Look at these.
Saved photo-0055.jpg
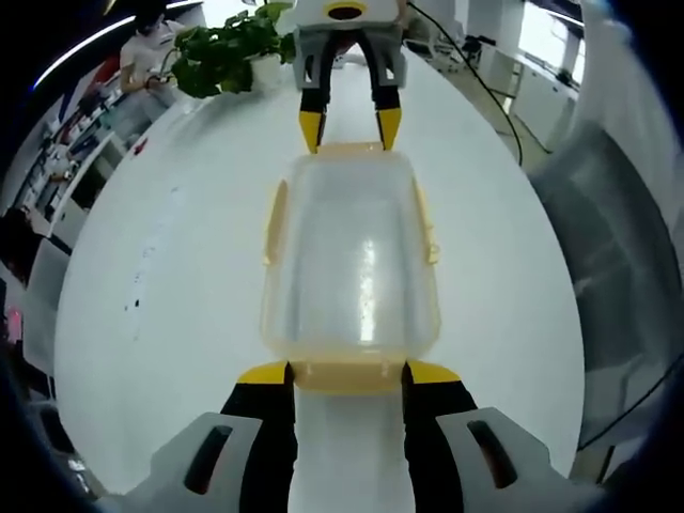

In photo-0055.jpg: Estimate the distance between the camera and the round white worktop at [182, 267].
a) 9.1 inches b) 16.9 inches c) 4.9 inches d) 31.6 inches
a)
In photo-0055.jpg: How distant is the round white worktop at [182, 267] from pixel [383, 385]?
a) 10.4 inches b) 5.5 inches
a)
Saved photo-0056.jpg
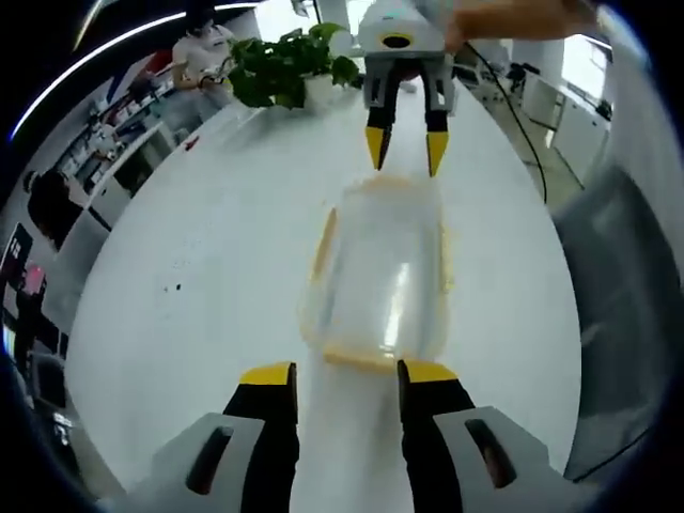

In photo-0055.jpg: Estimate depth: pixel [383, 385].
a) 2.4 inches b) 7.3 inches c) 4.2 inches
c)
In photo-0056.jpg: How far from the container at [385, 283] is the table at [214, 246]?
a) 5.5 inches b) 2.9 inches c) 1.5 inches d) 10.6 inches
d)
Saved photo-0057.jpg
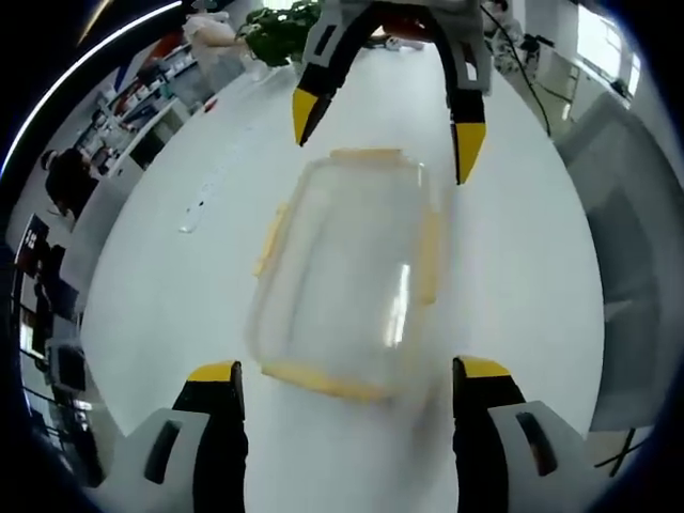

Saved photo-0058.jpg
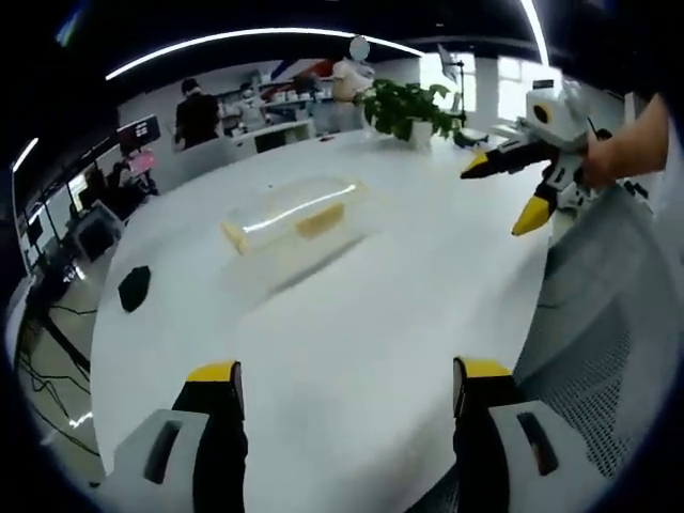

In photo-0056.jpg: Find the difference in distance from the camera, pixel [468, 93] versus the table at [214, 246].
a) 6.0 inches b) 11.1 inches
b)
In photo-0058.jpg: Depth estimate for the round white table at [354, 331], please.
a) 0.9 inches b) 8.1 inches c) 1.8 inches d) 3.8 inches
b)
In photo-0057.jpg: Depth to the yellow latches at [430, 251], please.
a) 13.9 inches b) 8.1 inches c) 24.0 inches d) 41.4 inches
b)
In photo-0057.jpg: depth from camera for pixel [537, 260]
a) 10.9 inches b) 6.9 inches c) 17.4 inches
b)
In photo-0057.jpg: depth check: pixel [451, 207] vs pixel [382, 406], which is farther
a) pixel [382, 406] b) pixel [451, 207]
b)
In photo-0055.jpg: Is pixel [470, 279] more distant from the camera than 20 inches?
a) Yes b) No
b)
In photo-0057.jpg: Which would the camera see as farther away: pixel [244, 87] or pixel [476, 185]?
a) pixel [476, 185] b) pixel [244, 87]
b)
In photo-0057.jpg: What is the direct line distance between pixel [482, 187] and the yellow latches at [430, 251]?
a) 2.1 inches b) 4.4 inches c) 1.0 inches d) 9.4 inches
b)
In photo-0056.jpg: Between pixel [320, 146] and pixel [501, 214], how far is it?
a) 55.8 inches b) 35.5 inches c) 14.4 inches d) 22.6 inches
c)
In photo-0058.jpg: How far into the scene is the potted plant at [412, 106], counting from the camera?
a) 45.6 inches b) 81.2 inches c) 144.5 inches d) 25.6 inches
d)
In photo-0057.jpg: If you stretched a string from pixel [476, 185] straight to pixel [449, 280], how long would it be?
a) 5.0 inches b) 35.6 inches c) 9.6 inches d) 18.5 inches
a)
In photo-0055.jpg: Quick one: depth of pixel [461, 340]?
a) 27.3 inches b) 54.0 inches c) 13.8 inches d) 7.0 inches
d)
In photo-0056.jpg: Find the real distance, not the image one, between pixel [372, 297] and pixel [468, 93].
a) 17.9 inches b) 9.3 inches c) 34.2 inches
c)
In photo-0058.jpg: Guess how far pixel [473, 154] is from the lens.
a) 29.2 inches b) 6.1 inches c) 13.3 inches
a)
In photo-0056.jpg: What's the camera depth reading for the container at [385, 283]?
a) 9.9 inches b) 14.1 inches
a)
